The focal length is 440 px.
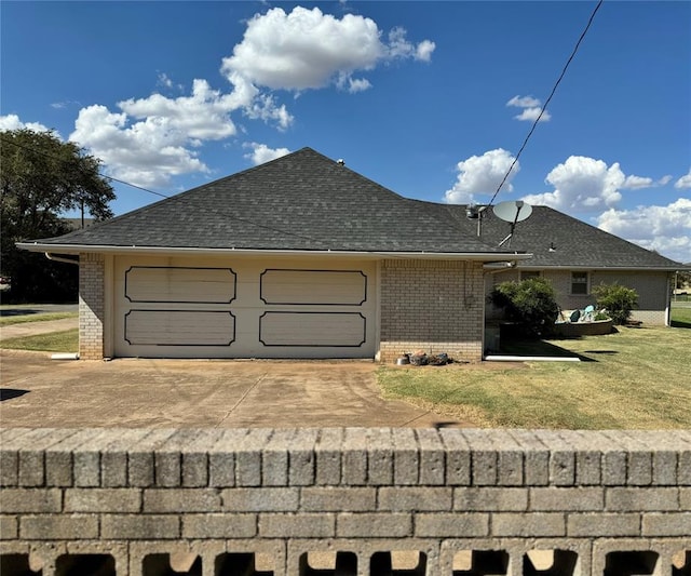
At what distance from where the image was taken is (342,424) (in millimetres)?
5469

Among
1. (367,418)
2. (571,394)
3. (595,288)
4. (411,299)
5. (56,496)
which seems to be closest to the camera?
(56,496)

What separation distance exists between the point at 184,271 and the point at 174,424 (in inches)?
204

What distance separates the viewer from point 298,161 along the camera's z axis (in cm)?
1256

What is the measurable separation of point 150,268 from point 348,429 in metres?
9.04

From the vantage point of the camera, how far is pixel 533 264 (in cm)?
1989

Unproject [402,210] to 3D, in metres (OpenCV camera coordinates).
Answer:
(1.44, -1.97, 11.18)

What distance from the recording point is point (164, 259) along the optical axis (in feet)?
32.3

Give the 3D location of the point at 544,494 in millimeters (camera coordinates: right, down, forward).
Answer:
(802, 830, 1773)

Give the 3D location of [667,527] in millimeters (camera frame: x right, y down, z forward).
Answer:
(1325, 986, 1812)

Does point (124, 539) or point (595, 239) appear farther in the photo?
point (595, 239)

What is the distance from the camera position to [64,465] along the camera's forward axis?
1.71 meters

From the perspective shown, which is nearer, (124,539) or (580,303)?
(124,539)

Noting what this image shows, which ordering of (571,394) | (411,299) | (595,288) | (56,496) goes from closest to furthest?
1. (56,496)
2. (571,394)
3. (411,299)
4. (595,288)

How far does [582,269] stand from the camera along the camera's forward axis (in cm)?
1988

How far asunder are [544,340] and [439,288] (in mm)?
6662

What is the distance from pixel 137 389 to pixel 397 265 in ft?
18.7

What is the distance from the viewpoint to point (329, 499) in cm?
176

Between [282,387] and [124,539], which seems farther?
[282,387]

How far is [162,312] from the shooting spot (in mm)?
9922

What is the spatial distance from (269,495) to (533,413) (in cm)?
516

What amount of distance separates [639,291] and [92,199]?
39.6 meters

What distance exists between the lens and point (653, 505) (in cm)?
179
